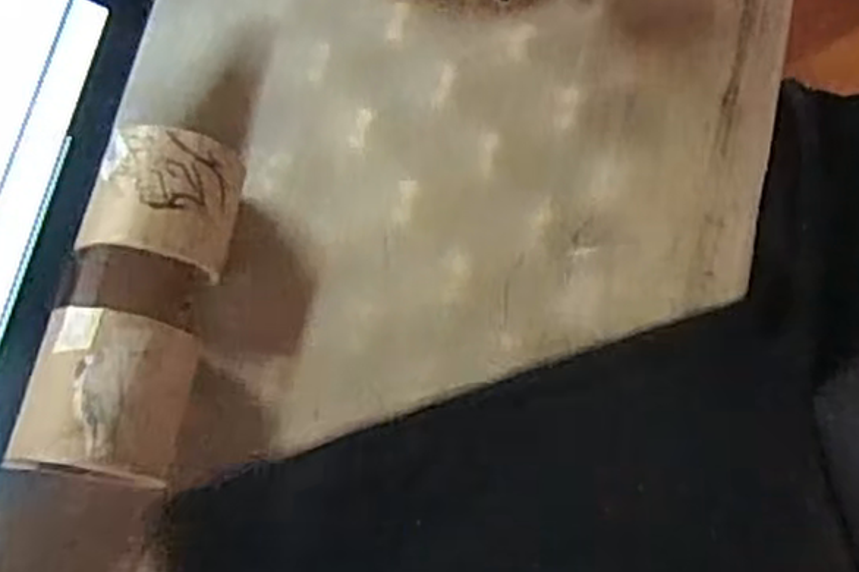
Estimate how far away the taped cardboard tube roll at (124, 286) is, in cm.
29.9
